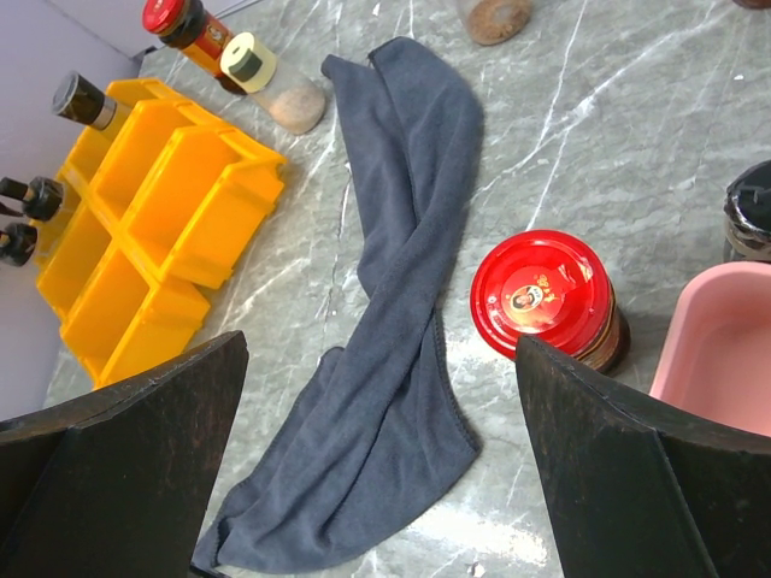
How far is the cloth seen at (374, 442) displaced sideways from the gripper fingers? Answer in m. Just the number. Positive means right.

-0.012

Depth reading at the cloth seen at (374, 442)? Answer in m. Just the number.

0.388

Tell me whether the red lid seen at (542, 283) is left or right of the end effector.

right

